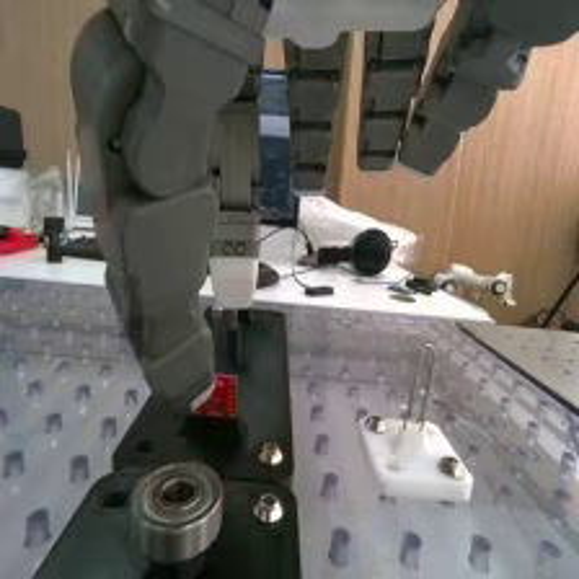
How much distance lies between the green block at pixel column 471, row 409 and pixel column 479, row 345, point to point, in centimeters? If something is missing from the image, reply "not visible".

not visible

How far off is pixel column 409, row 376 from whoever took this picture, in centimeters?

roughly 24.5 cm

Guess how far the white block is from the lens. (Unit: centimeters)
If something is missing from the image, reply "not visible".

roughly 14.8 cm

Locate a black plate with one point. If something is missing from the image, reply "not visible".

column 264, row 363

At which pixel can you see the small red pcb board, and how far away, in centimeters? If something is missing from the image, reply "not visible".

column 221, row 396, 14.6 cm

